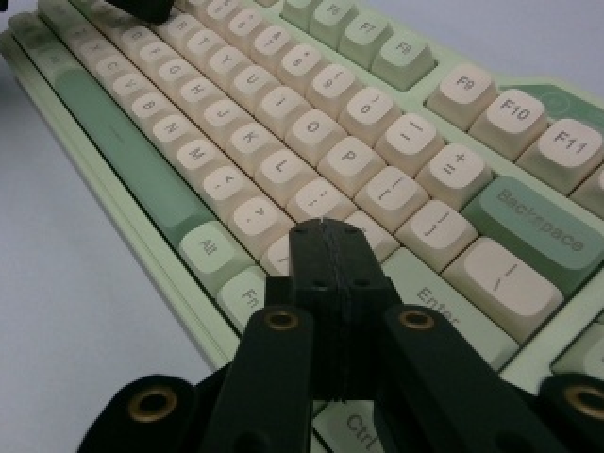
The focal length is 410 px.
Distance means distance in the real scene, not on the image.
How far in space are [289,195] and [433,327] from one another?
81 millimetres

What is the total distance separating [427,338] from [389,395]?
12 millimetres

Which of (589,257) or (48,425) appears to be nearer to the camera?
(589,257)

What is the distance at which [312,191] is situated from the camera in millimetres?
137

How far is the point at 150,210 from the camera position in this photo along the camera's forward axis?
0.482ft

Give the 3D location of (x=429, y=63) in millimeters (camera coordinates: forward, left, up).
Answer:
(156, -48, 62)

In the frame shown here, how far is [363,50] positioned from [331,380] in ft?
0.432

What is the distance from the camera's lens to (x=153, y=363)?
14.4 cm

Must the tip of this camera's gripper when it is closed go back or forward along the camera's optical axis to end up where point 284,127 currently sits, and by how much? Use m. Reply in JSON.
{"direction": "forward", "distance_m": 0.042}

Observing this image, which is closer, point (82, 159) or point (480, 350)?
point (480, 350)

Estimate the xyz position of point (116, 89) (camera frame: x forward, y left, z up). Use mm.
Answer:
(176, 82, 60)

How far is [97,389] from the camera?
142 mm

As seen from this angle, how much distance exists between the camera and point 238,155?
0.494ft

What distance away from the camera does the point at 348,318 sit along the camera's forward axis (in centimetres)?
7.4

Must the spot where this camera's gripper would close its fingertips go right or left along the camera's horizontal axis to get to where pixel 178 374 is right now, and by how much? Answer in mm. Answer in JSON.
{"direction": "left", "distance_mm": 48}

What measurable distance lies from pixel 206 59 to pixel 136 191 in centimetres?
7.0

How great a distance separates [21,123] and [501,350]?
0.249 m

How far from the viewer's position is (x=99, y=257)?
0.554 ft

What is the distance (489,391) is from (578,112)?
4.92 inches

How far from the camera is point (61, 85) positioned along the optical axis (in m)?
0.187

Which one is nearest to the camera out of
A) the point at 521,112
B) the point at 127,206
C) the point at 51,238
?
the point at 521,112

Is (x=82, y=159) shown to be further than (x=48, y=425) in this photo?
Yes

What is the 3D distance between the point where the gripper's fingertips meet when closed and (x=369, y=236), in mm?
22

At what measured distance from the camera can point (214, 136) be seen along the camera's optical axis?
159 millimetres

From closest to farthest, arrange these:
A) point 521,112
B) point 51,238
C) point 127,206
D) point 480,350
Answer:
point 480,350 < point 521,112 < point 127,206 < point 51,238

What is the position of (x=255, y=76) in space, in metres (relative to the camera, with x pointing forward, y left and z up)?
(0.167, 0.019, 0.061)

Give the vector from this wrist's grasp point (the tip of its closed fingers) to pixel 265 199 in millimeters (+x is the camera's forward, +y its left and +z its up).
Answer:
(27, 17, 16)
